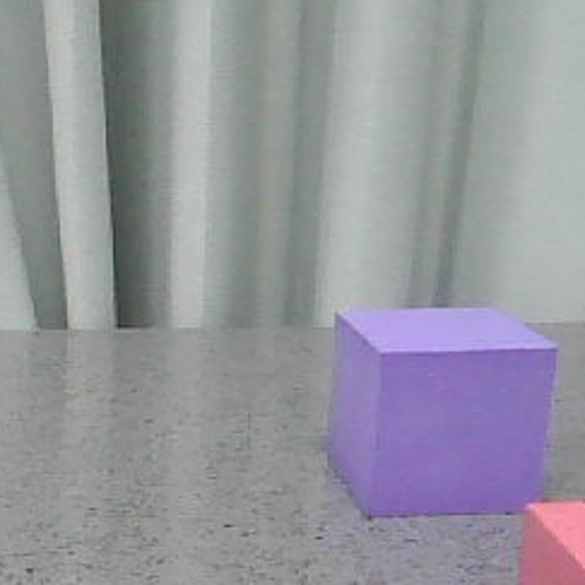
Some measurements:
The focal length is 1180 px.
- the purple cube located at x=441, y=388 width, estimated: 3.1 inches.
